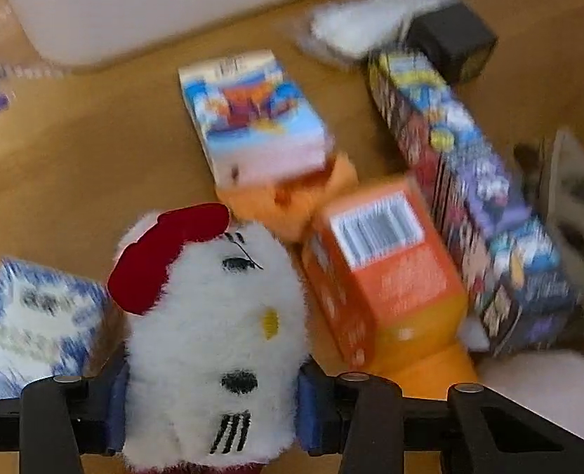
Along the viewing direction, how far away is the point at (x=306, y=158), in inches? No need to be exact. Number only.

8

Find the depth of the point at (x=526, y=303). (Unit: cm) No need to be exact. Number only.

15

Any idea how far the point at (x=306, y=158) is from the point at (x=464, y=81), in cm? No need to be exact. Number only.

13

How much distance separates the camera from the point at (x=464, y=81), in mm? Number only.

275

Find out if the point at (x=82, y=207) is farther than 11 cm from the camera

Yes.

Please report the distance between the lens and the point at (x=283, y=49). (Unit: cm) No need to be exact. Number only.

28

